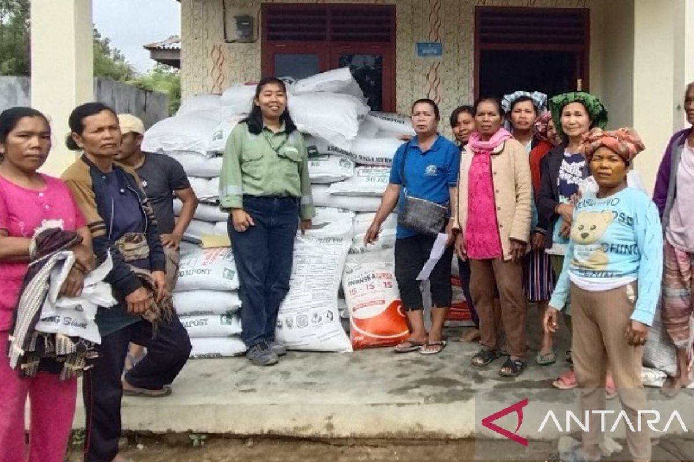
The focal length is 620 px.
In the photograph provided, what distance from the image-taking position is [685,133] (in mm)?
3240

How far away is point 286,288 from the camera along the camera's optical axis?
13.7ft

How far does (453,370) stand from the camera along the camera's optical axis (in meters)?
3.71

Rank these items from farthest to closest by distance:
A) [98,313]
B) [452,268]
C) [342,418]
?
[452,268] > [342,418] > [98,313]

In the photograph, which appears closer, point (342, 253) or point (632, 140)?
point (632, 140)

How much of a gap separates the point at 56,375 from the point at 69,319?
25 centimetres

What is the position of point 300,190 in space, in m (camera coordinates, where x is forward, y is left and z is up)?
(4.18, 0.31, 0.27)

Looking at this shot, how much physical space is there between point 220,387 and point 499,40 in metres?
4.42

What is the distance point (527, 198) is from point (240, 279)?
1875 millimetres

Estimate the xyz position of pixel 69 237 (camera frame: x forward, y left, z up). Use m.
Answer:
(2.32, 1.04, -0.02)

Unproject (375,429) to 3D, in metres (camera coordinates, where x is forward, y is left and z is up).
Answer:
(3.21, -0.15, -1.03)

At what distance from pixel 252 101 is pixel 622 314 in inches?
116

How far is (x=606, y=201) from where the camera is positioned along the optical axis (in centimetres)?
267

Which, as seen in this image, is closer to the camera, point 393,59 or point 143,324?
point 143,324

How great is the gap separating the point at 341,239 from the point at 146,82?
98.2 ft

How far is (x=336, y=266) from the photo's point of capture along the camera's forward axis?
4379 mm

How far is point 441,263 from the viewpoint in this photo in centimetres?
407

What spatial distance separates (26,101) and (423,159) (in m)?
7.90

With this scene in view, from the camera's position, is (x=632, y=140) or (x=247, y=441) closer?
(x=632, y=140)

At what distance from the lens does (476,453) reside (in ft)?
10.0

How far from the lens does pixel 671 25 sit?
4180 mm

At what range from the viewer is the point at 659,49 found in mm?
4242

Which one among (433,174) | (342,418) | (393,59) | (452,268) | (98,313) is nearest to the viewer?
(98,313)
